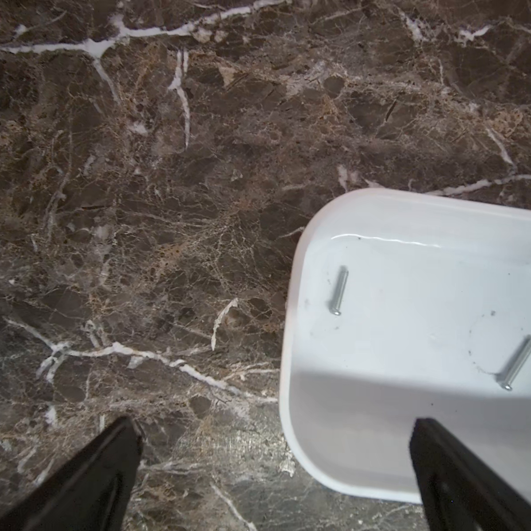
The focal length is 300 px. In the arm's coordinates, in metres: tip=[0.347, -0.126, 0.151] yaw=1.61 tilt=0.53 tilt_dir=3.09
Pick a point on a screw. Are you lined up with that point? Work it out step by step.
Screw: pixel (342, 273)
Going straight down, the gripper lands at: (266, 344)
Error right in the picture ≈ 0.059 m
Error up in the picture ≈ 0.052 m
Picture right, in the arm's axes = (cos(yaw), sin(yaw)) = (cos(1.61), sin(1.61)) = (-0.039, 0.999)
Picture up, in the arm's axes = (-sin(yaw), cos(yaw)) = (-0.999, -0.039)
Move = error right × picture right + error up × picture up = 0.059 × (-0.039, 0.999) + 0.052 × (-0.999, -0.039) = (-0.054, 0.057) m
New position = tip + move = (0.347, -0.126) + (-0.054, 0.057) = (0.293, -0.069) m
Distance to move = √((-0.054)² + 0.057²) = 0.079 m
Lined up (within 0.02 m)? 0.079 ≥ 0.02, so no
